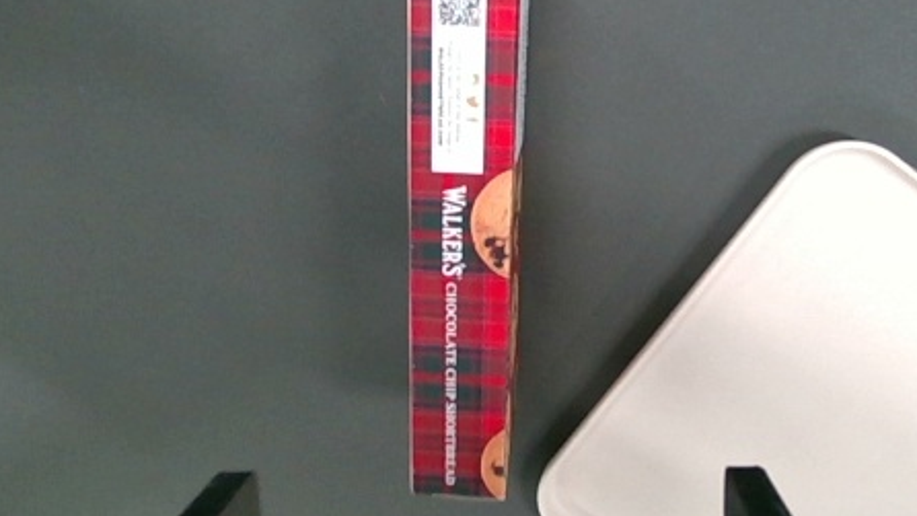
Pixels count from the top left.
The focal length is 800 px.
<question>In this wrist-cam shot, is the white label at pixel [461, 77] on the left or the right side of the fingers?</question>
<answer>Left.</answer>
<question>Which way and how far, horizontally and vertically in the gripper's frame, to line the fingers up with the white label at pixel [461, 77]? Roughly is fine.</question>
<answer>Left 2 centimeters, up 8 centimeters.</answer>
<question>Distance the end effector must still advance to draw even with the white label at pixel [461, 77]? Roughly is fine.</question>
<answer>Roughly 14 centimeters.</answer>
